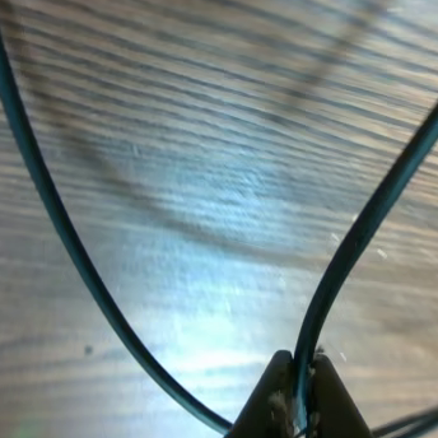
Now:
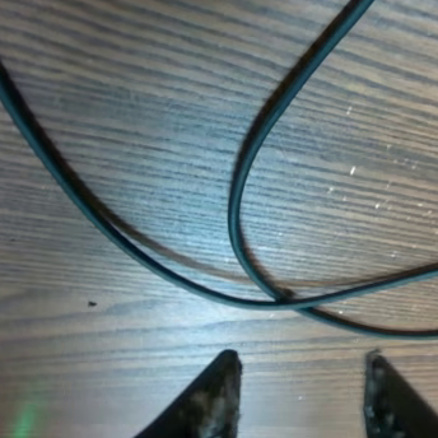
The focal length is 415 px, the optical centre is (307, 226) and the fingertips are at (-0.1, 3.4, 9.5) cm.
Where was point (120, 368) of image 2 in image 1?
[116, 414]
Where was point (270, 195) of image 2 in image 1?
[272, 243]
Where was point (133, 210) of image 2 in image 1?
[133, 260]
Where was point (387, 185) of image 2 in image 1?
[392, 233]
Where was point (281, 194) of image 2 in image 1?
[283, 242]
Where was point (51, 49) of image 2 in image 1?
[54, 104]
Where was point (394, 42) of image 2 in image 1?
[399, 97]
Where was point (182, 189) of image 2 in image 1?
[184, 238]
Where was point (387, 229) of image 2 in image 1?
[391, 275]
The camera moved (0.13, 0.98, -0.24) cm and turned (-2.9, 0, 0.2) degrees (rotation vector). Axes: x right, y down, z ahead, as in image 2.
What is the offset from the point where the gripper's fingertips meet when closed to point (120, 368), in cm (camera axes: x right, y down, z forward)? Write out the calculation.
In image 1: (116, 414)
Lens distortion: small
Corrected for the turn = (116, 414) rotated by (2.9, 0, -0.2) degrees = (121, 390)
Shift in y = 390 - 368 = 22 px
Pixels from centre = 390 - 226 = 164 px
Depth = (focal length × move down - pixels from centre × move ahead) / shift = (415 × 0.98 - 164 × (-0.24)) / 22 = (406.7 - (-39.36)) / 22 = 446.06 / 22 = 20.3 cm
Right of the camera = (x - centre x) × depth / focal length = (120 - 307) × 20.3 / 415 = -9.1 cm
Down from the camera = (y - centre y) × depth / focal length = (368 - 226) × 20.3 / 415 = 6.9 cm
Offset = (right, down, depth) - fingertips = (-9.1, 6.9, 20.3) - (-0.1, 3.4, 9.5) = (-9.0, 3.5, 10.8) cm
Is that point where the fingertips would close? no
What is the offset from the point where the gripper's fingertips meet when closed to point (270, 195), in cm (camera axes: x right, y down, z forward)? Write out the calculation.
In image 1: (272, 243)
Lens distortion: small
Corrected for the turn = (272, 243) rotated by (2.9, 0, -0.2) degrees = (272, 222)
Shift in y = 222 - 195 = 27 px
Pixels from centre = 222 - 226 = -4 px
Depth = (focal length × move down - pixels from centre × move ahead) / shift = (415 × 0.98 - (-4) × (-0.24)) / 27 = (406.7 - 0.96) / 27 = 405.74 / 27 = 15.0 cm
Right of the camera = (x - centre x) × depth / focal length = (270 - 307) × 15.0 / 415 = -1.3 cm
Down from the camera = (y - centre y) × depth / focal length = (195 - 226) × 15.0 / 415 = -1.1 cm
Offset = (right, down, depth) - fingertips = (-1.3, -1.1, 15.0) - (-0.1, 3.4, 9.5) = (-1.2, -4.5, 5.5) cm
Is that point where the fingertips would close? no
